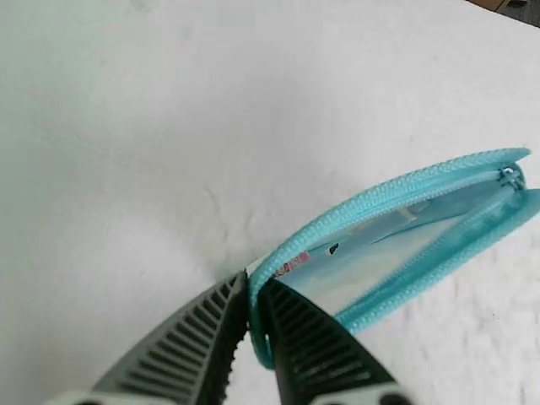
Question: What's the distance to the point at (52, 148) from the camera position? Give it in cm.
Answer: Close to 33 centimetres.

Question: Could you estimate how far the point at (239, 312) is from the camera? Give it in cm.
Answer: The camera is 13 centimetres from the point at (239, 312).

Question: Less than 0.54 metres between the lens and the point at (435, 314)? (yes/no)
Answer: Yes

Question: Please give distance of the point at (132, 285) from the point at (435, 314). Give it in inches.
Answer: approx 10 inches

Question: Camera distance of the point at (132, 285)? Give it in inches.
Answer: About 12 inches.

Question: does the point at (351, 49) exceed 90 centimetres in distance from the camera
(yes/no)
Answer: No

